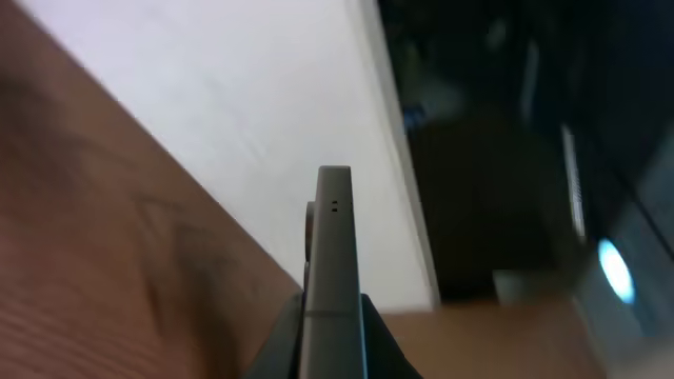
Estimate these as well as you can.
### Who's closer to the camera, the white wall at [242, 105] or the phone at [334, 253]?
phone

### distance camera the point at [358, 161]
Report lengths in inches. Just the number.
22.9

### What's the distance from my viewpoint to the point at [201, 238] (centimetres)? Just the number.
61.4

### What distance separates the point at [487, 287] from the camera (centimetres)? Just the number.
116.3

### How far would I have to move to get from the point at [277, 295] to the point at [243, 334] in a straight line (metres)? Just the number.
0.176

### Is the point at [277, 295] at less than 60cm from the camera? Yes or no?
No

